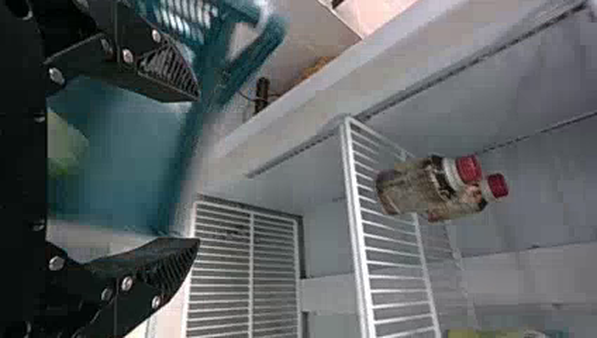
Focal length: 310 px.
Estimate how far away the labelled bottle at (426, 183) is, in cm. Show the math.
Actual span ~ 12.8 cm
Edges: (378, 195), (480, 170)
Span in pixels = sqrt((480 - 378)**2 + (195 - 170)**2) = 105 px
Distance from the camera = focal length * actual span / span in pixels = 310 * 12.8 / 105 = 37.8 cm
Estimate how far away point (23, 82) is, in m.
0.073
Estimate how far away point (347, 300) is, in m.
0.750
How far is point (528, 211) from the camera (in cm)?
54.4
